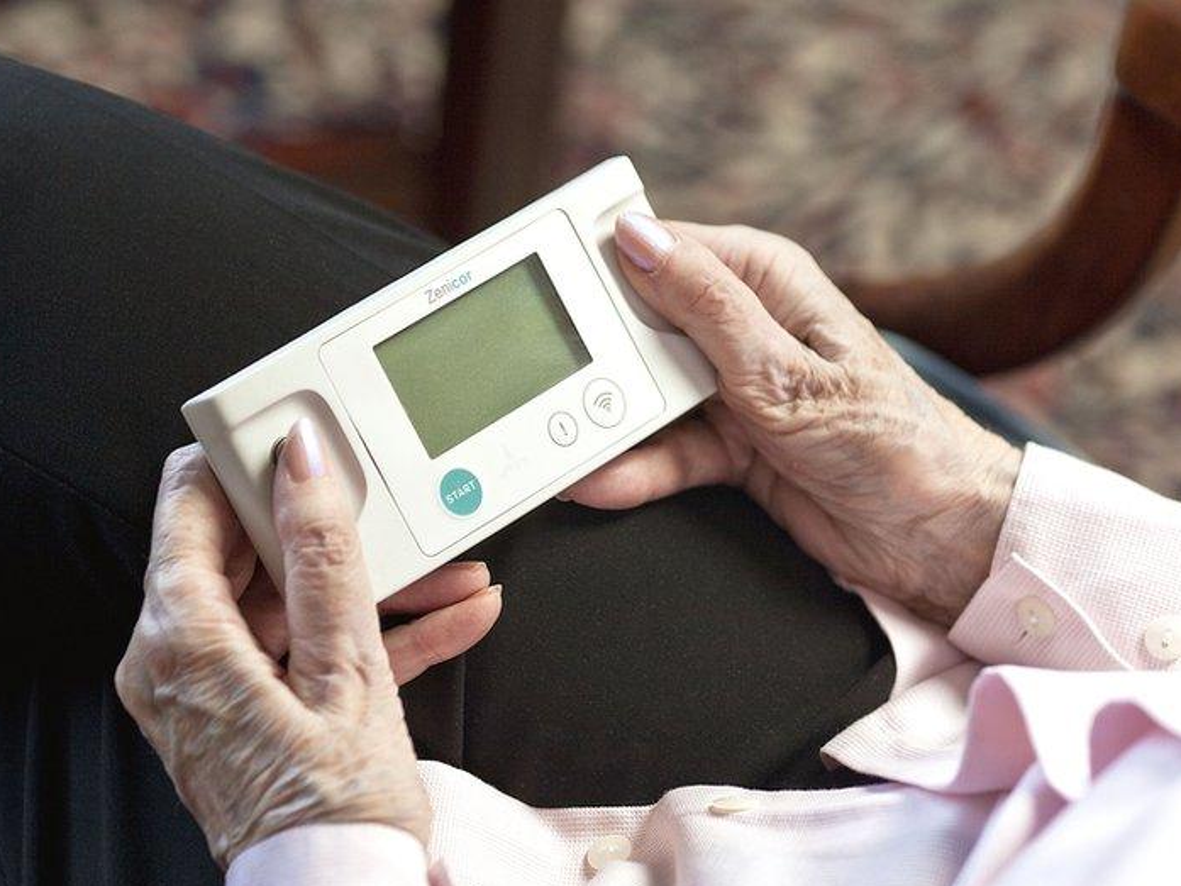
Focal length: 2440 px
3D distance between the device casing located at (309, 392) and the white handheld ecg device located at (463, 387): 5.1 cm.
